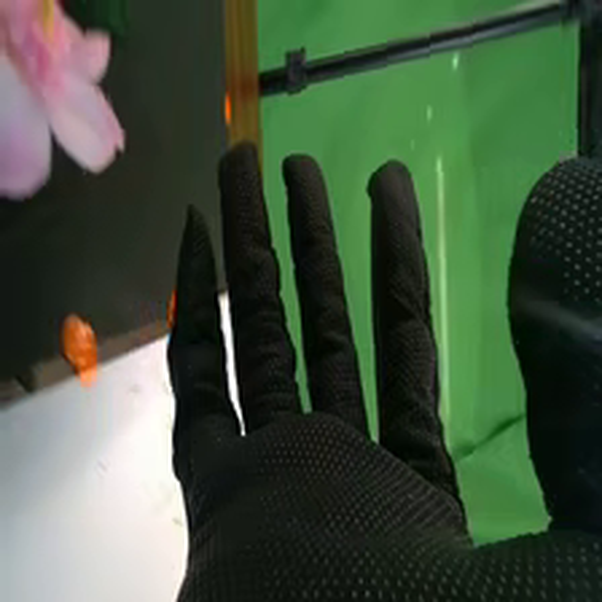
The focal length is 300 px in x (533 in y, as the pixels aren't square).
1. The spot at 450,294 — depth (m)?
1.128 m
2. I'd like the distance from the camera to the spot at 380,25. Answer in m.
1.202 m
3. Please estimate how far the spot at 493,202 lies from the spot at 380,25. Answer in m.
0.578 m
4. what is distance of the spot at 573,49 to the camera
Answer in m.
1.070 m
